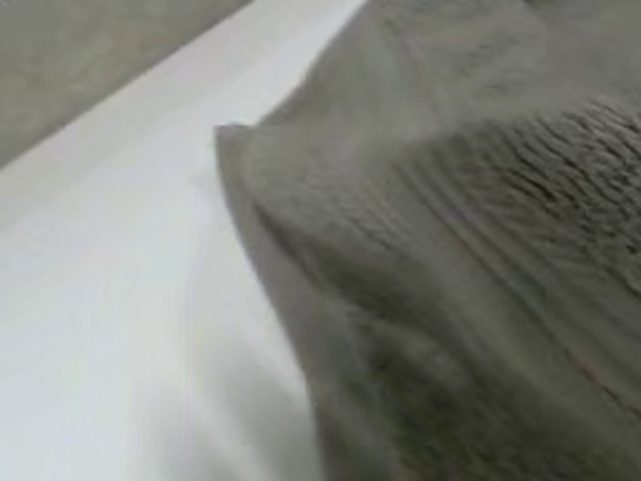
1. i need the depth for the point at (x=31, y=141)
Measure in m.
0.693 meters
2. Which of these two is further from the camera: the point at (x=169, y=464), the point at (x=174, y=71)?
the point at (x=174, y=71)
3. Which is farther from the spot the photo was taken from, the point at (x=126, y=88) or the point at (x=221, y=329)?
the point at (x=126, y=88)
4. Please report the distance between the lens and the point at (x=56, y=346). Measure in m.
0.369 meters
5. For this image, determine the depth of the point at (x=146, y=389). Measure in m.
0.308 meters
